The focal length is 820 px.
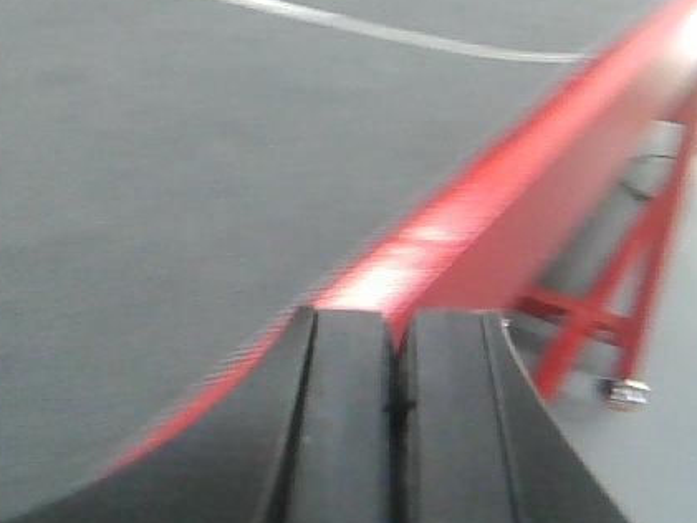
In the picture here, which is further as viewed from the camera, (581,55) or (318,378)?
(581,55)

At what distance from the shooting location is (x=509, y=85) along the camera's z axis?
1.825 ft

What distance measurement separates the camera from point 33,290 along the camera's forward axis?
34.0 cm

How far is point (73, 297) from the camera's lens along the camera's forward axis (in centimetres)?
33.6

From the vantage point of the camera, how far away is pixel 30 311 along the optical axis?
328mm

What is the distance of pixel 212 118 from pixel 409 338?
15.75 inches

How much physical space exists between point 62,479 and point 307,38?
1.457ft

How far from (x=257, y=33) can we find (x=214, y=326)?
37.6cm

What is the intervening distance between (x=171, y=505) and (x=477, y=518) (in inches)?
1.14

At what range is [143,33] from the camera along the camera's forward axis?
630 mm

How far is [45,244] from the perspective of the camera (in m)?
0.37

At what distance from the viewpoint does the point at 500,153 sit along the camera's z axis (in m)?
0.47

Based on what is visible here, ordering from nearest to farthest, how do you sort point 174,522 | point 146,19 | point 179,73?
point 174,522 → point 179,73 → point 146,19

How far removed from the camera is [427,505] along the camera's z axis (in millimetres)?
84

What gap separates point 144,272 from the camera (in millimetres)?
352

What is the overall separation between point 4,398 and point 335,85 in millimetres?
326

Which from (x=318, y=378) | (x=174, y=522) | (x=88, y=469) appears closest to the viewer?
(x=174, y=522)

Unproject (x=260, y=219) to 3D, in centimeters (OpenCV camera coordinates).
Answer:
(-4.2, -2.1, 39.2)

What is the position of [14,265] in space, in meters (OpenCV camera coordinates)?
(-0.142, 0.001, 0.356)

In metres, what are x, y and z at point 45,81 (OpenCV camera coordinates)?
(-0.199, -0.119, 0.539)

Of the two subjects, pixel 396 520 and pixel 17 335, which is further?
pixel 17 335

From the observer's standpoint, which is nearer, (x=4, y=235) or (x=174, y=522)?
(x=174, y=522)

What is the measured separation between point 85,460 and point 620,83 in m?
0.49
